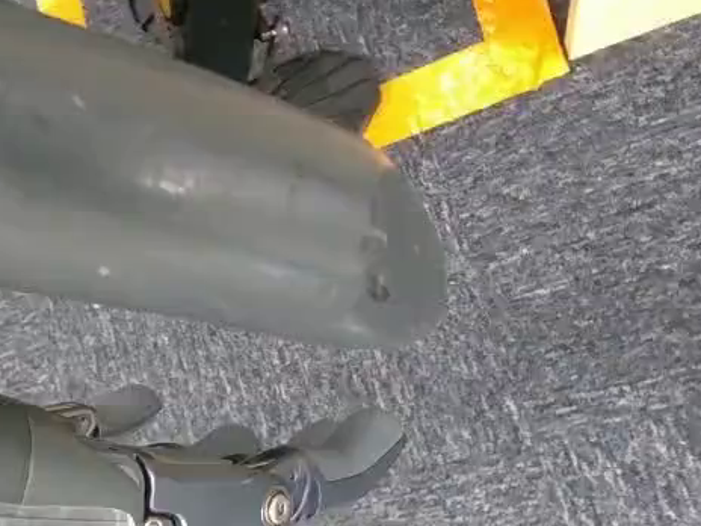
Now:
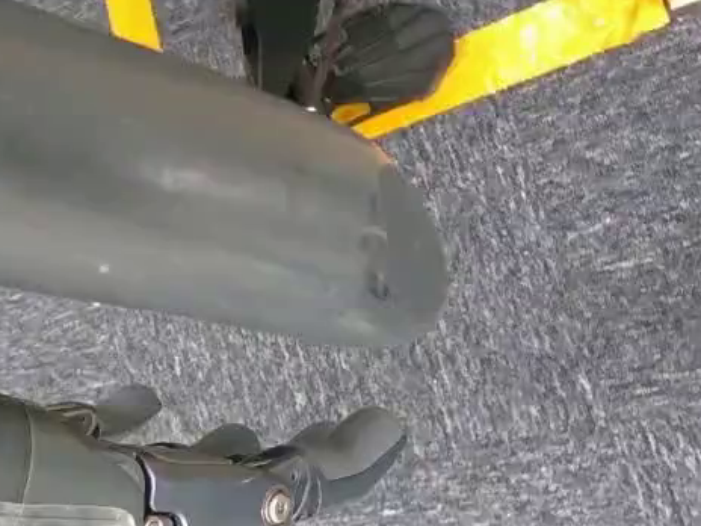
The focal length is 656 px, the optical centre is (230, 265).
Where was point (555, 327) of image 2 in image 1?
[481, 352]
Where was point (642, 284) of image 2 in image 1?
[558, 310]
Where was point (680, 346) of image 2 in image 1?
[594, 367]
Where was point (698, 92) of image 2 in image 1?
[597, 134]
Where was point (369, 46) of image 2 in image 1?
[301, 89]
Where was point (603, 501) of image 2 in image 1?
[532, 518]
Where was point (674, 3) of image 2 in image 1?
[572, 55]
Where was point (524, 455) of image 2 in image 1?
[458, 478]
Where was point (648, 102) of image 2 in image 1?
[555, 142]
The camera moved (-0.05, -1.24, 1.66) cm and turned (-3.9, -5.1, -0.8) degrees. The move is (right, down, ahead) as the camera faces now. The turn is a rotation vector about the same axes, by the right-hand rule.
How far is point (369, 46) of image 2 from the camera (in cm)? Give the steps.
Match in image 1: (301, 89)
Lens distortion: small
With the camera's turn undone = (301, 89) rotated by (3.9, 5.1, 0.8) degrees = (366, 39)
Shift in y = 39 − 46 = -7 px, too small to triangulate
Depth by eye ≈ 71.5 cm
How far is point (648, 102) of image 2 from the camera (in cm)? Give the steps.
Match in image 1: (555, 142)
Lens distortion: small
With the camera's turn undone = (555, 142) rotated by (3.9, 5.1, 0.8) degrees = (639, 93)
Shift in x = 639 − 648 = -9 px, too small to triangulate
Depth by eye ≈ 61.7 cm
